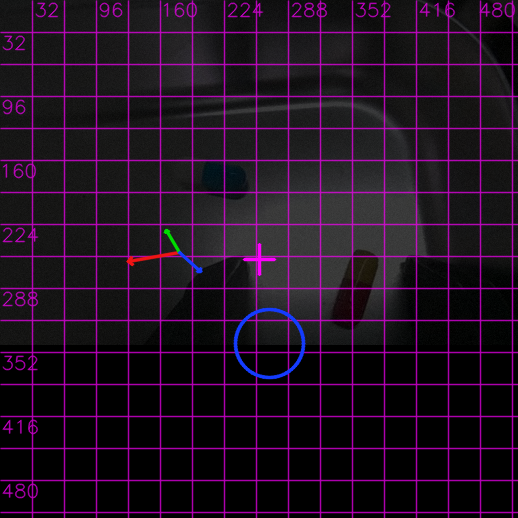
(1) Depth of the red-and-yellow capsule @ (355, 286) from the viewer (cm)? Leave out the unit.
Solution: 10.0
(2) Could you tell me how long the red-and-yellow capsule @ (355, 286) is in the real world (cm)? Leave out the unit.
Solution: 2.0
